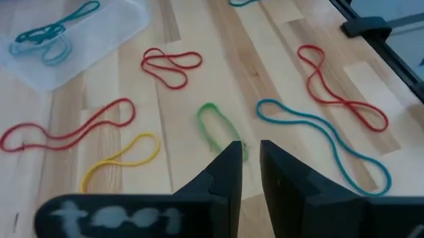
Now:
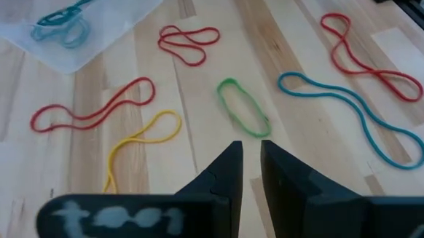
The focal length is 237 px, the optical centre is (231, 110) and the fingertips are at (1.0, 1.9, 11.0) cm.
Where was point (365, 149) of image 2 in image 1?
[336, 176]
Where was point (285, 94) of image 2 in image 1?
[263, 120]
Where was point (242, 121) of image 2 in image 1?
[221, 146]
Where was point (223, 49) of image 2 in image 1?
[205, 74]
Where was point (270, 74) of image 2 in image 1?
[249, 100]
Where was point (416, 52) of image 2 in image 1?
[382, 86]
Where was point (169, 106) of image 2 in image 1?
[148, 129]
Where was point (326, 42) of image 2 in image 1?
[302, 72]
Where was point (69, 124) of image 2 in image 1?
[43, 144]
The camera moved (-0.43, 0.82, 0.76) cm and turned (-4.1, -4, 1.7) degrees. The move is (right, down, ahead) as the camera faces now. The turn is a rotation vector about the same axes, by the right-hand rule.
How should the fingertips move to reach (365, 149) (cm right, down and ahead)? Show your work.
Match in image 1: (336, 176)
Lens distortion: small
Without the rotation = (336, 176) rotated by (4.1, 4, -1.7) degrees = (356, 157)
Parallax in x = 356 − 365 = -9 px, too small to triangulate
Depth ≈ 20.3 cm
Right of the camera = (x − centre x) × depth ÷ focal length = (365 − 231) × 20.3 ÷ 237 = 11.5 cm
Down from the camera = (y − centre y) × depth ÷ focal length = (149 − 110) × 20.3 ÷ 237 = 3.3 cm
Offset = (right, down, depth) − fingertips = (11.5, 3.3, 20.3) − (1.0, 1.9, 11.0) = (10.5, 1.4, 9.3) cm
Between the fingers? no
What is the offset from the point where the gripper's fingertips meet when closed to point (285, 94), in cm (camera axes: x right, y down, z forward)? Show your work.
Match in image 1: (263, 120)
Lens distortion: small
Without the rotation = (263, 120) rotated by (4.1, 4, -1.7) degrees = (280, 102)
Parallax in y = 102 − 94 = 8 px, too small to triangulate
Depth ≈ 23.9 cm
Right of the camera = (x − centre x) × depth ÷ focal length = (285 − 231) × 23.9 ÷ 237 = 5.4 cm
Down from the camera = (y − centre y) × depth ÷ focal length = (94 − 110) × 23.9 ÷ 237 = -1.6 cm
Offset = (right, down, depth) − fingertips = (5.4, -1.6, 23.9) − (1.0, 1.9, 11.0) = (4.4, -3.5, 12.9) cm
Between the fingers? no
